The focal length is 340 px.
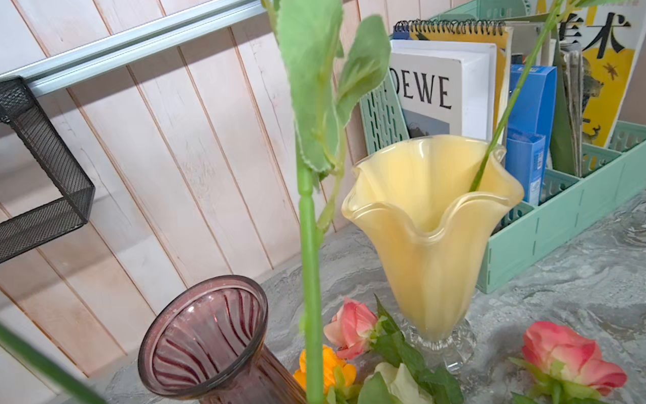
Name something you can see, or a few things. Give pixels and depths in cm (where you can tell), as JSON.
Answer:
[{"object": "yellow vase", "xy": [432, 245], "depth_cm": 24.7}, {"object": "rose stem", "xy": [313, 256]}]

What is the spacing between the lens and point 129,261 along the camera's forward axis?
0.50m

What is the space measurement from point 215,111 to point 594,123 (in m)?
0.57

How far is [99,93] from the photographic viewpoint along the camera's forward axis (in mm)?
427

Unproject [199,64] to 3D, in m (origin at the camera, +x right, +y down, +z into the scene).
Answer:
(-0.168, -0.172, 0.473)

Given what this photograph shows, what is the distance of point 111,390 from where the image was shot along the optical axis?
1.548 feet

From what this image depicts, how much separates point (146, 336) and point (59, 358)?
0.40 meters

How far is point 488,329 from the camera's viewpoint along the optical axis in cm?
41.0

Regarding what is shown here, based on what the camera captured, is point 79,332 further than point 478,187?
Yes

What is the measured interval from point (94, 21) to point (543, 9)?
610 millimetres

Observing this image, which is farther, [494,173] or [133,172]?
[133,172]

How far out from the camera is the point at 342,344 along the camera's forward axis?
0.39 metres

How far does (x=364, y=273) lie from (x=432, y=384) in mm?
230

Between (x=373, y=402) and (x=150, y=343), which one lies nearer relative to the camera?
(x=150, y=343)

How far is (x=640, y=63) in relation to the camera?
1.704 ft

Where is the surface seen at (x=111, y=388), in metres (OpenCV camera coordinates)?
(-0.311, 0.257, 0.474)

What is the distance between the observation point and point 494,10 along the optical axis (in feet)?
1.84

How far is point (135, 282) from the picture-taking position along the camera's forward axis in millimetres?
515
